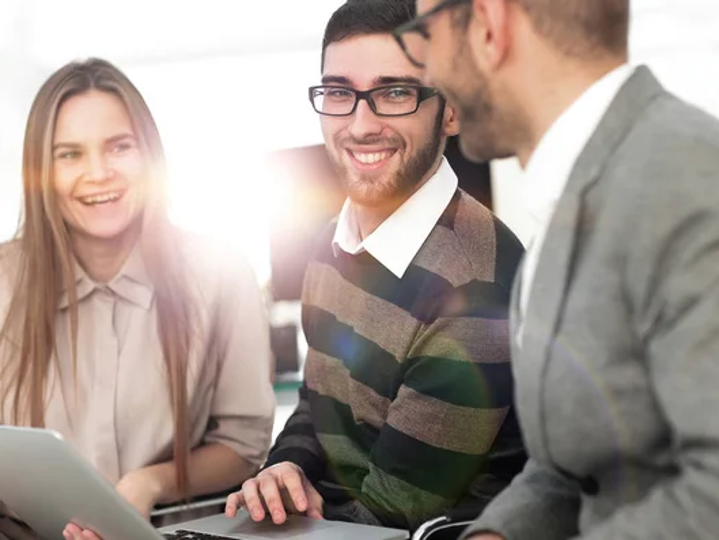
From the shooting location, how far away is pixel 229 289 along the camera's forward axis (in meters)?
1.74

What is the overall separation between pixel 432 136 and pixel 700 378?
96 centimetres

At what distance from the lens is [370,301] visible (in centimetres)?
155

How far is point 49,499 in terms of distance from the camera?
1280 mm

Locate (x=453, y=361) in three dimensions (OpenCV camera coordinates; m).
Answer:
(0.13, 0.13, 1.41)

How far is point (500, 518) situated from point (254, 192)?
2255 millimetres

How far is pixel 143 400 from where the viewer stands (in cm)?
171

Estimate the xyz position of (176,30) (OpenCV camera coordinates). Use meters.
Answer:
(-0.68, -0.88, 3.73)

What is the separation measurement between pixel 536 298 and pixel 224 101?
2.91m

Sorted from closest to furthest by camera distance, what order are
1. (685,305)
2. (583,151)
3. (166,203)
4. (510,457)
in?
(685,305)
(583,151)
(510,457)
(166,203)

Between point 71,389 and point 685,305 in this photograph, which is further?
point 71,389

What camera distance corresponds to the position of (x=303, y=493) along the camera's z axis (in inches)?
54.0

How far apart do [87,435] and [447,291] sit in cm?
69

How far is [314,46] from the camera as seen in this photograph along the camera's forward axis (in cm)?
356

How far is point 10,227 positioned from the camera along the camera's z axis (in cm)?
349

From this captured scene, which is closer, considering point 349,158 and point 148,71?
point 349,158

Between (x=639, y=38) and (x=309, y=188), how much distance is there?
70.6 inches

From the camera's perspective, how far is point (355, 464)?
154 centimetres

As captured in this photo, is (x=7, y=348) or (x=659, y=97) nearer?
(x=659, y=97)

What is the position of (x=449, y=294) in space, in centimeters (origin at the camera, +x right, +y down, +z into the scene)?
(13, 3, 143)

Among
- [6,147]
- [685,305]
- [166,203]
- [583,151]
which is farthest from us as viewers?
[6,147]

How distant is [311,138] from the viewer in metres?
3.54

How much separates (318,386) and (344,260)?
0.21 metres
